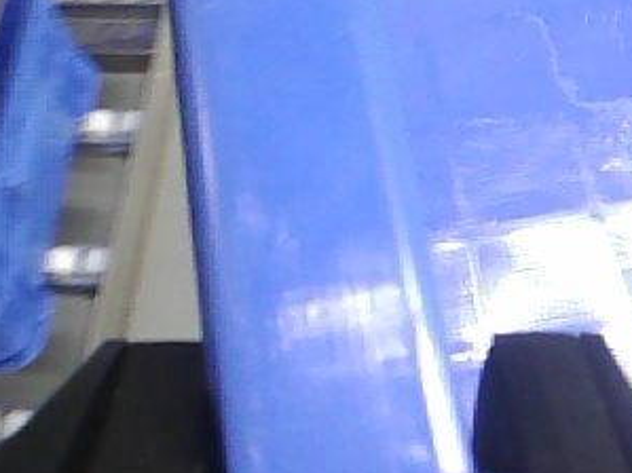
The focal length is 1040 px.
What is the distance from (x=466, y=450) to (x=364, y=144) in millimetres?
32

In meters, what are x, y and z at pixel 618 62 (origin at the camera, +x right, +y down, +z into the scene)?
(0.088, -0.050, 0.299)

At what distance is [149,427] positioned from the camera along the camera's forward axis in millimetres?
95

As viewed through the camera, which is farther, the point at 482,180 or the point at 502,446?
the point at 482,180

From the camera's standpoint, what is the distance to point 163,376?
102 mm

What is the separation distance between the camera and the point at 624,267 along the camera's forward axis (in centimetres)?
28.3

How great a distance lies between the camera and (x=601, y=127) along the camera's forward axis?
0.295 meters

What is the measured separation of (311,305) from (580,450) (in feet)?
0.088

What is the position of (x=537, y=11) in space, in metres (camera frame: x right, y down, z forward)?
(0.065, -0.066, 0.301)

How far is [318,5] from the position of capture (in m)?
0.108

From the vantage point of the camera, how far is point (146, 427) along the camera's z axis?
0.311ft

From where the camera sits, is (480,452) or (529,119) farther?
(529,119)

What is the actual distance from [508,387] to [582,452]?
12 millimetres

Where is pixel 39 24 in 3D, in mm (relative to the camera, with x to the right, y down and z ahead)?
(-229, -175, 855)

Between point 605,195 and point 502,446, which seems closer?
point 502,446

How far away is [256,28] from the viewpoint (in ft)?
0.372

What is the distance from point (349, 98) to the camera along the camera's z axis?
0.111 metres

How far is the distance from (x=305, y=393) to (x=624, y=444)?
0.089 feet

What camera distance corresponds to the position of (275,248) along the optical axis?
0.102 m
